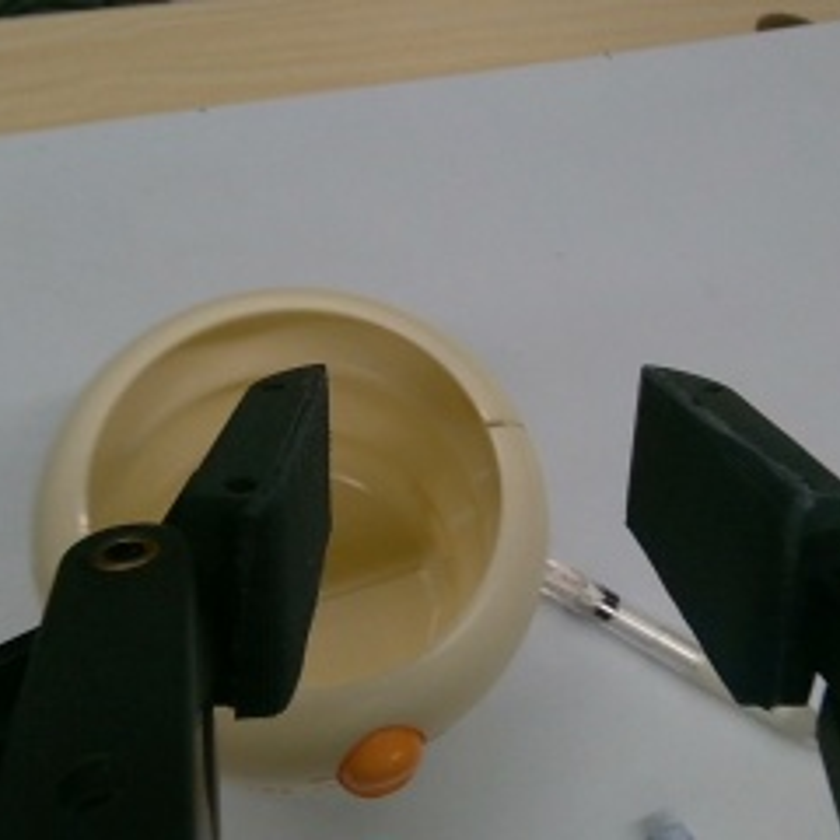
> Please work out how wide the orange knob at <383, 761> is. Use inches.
approx. 0.6 inches
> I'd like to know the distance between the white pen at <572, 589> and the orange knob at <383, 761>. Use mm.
approx. 125 millimetres
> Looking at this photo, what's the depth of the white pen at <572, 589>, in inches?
approx. 9.6 inches
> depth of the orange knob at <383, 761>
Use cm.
approx. 13.0 centimetres
